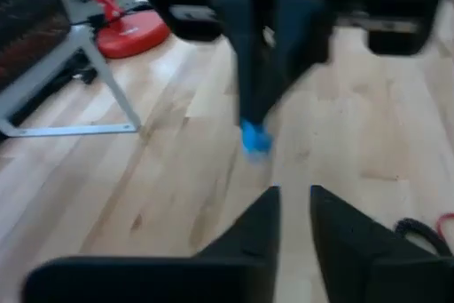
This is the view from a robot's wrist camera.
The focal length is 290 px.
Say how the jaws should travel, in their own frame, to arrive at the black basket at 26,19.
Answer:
left 20.5cm, up 7.2cm and forward 14.9cm
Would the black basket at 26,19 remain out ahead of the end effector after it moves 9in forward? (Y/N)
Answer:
N
